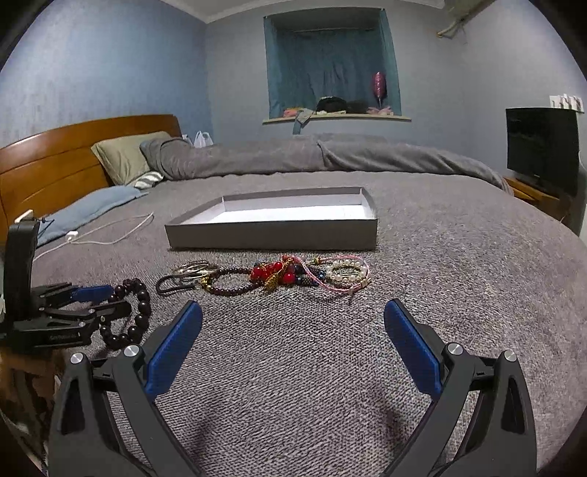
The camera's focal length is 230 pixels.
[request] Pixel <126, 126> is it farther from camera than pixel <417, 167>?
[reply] Yep.
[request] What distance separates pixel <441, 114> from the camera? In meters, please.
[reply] Roughly 1.746 meters.
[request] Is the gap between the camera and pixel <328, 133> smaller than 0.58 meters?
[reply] Nope.
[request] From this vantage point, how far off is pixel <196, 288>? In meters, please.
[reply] Roughly 0.209 meters.
